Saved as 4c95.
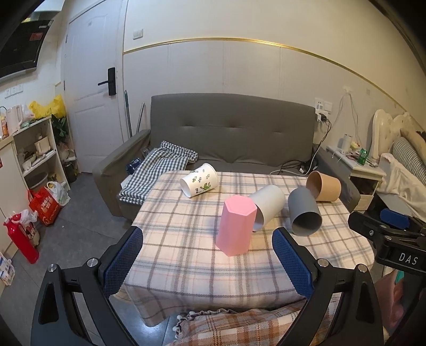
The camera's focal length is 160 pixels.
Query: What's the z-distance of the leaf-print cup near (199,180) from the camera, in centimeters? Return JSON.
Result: {"answer_cm": 40.4}
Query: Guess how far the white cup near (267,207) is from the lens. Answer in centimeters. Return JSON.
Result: {"answer_cm": 29.6}
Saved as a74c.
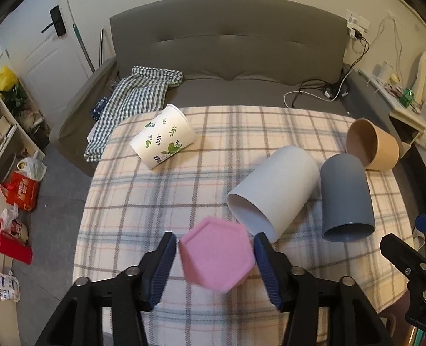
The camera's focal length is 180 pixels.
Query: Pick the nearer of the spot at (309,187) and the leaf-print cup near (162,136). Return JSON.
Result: {"answer": "spot at (309,187)"}
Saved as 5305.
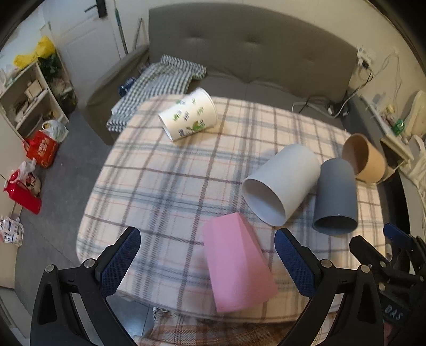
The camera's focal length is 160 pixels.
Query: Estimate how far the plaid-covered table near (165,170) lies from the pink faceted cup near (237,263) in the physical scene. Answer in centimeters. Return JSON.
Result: {"answer_cm": 17.0}
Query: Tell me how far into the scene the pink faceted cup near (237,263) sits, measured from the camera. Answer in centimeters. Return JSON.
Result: {"answer_cm": 13.4}
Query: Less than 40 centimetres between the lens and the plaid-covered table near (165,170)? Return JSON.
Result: {"answer": true}
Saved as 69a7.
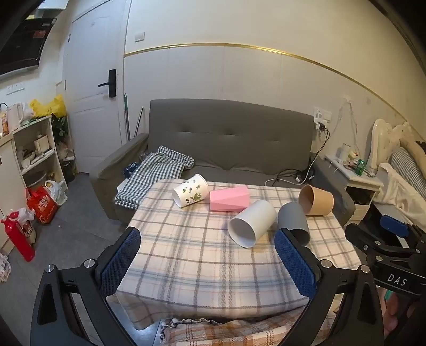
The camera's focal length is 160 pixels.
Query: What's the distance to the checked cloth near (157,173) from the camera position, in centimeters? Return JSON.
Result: {"answer_cm": 88.8}
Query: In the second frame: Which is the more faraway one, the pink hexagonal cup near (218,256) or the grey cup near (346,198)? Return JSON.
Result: {"answer": "grey cup"}
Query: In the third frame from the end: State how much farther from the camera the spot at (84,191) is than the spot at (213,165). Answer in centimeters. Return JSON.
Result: {"answer_cm": 60.5}
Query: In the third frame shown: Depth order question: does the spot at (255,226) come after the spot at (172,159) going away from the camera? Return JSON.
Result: {"answer": false}
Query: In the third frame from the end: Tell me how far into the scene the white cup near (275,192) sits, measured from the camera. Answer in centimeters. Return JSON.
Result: {"answer_cm": 16.1}
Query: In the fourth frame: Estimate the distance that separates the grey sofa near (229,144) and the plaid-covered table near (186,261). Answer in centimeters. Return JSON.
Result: {"answer_cm": 87.7}
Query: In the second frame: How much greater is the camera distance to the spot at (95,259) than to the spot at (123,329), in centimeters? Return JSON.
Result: {"answer_cm": 15.4}
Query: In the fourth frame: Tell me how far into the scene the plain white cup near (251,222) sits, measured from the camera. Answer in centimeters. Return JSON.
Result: {"answer_cm": 29.6}
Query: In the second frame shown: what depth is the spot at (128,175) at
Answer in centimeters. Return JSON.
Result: {"answer_cm": 26.5}
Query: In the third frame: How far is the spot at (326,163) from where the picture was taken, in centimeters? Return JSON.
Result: {"answer_cm": 20.3}
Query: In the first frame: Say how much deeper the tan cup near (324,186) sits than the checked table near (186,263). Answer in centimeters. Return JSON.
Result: {"answer_cm": 10.0}
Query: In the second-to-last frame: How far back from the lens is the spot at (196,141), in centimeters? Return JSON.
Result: {"answer_cm": 27.3}
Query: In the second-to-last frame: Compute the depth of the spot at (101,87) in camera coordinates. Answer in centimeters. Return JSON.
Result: {"answer_cm": 53.9}
